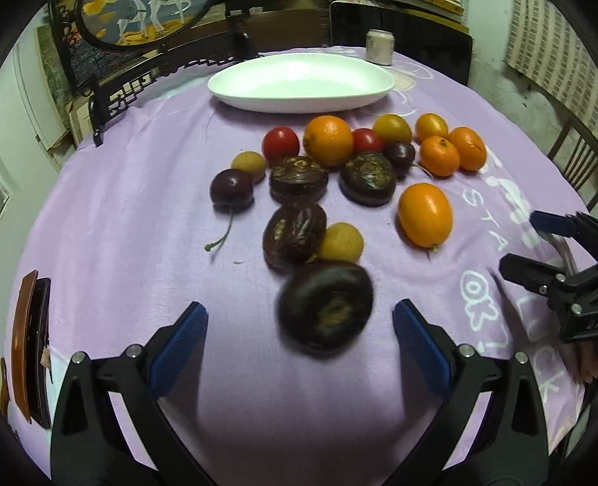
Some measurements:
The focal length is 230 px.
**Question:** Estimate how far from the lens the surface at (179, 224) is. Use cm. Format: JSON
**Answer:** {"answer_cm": 15}

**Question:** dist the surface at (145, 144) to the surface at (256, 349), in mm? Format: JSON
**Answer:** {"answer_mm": 271}

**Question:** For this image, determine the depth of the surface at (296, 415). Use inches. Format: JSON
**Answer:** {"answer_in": 3}

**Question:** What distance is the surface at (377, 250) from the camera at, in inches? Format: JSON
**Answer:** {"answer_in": 5}

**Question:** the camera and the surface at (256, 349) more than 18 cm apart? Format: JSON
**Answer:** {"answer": false}

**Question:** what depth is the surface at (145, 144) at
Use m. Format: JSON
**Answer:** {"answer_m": 0.22}

